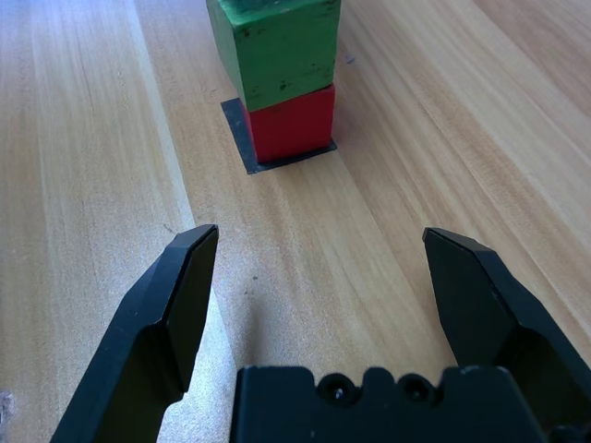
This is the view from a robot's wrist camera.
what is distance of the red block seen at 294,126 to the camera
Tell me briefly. 175 millimetres, roughly.
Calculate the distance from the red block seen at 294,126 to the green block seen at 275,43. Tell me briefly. I'd say 47 millimetres.
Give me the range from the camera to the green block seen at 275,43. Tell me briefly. It's 133 millimetres away.
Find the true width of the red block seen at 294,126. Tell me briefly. Just about 41 millimetres.
